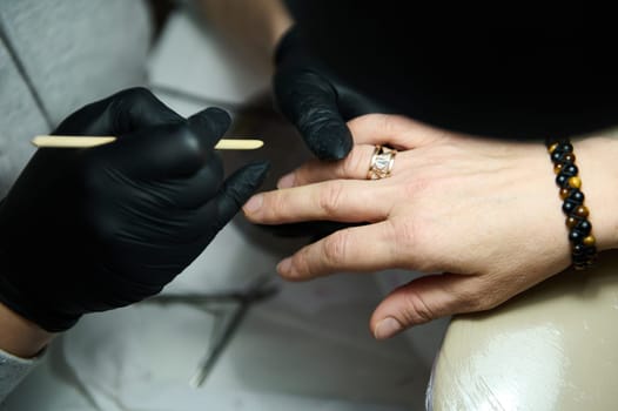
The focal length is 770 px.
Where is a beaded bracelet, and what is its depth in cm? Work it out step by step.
Pixel: (572, 203)
Edges: (558, 140), (588, 267)
Size in pixels = sqrt((588 - 558)^2 + (267 - 140)^2) = 130 px
Physical size ≈ 6.3 cm
Distance = focal length * physical size / size in pixels = 770 * 6.3 / 130 = 37.3 cm
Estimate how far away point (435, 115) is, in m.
0.27
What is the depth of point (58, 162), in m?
0.38
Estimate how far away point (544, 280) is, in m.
0.39
